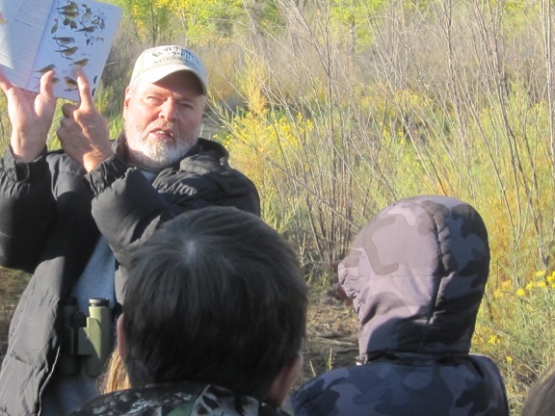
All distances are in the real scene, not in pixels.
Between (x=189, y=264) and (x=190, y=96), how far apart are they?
1.64 metres

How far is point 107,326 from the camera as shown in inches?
89.8

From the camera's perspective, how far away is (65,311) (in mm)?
2323

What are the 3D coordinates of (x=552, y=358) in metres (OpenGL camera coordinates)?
(1.17, -0.65, -4.12)

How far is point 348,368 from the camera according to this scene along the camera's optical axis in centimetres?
159

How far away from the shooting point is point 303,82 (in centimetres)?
597

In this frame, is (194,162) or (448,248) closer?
(448,248)

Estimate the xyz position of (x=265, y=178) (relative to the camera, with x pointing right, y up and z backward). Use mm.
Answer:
(-98, 229, -6972)

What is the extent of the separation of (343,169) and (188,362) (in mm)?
4849

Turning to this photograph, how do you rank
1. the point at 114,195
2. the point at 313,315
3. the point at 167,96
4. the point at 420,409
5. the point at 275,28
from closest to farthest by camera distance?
1. the point at 420,409
2. the point at 114,195
3. the point at 167,96
4. the point at 313,315
5. the point at 275,28

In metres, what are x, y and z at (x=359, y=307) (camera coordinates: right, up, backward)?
(0.15, -0.19, -1.73)

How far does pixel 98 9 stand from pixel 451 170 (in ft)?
10.3

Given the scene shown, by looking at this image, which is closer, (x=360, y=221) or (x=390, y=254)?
(x=390, y=254)

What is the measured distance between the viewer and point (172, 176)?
98.2 inches

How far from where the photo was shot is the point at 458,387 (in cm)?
161

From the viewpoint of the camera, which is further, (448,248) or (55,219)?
(55,219)

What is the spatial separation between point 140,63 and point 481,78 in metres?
2.53

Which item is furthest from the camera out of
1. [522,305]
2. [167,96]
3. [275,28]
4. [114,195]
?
[275,28]

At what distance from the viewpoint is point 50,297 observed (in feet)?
7.66

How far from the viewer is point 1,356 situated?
4.78m

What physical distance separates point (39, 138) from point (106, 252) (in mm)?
370

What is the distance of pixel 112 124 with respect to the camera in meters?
8.64

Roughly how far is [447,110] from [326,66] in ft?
2.41
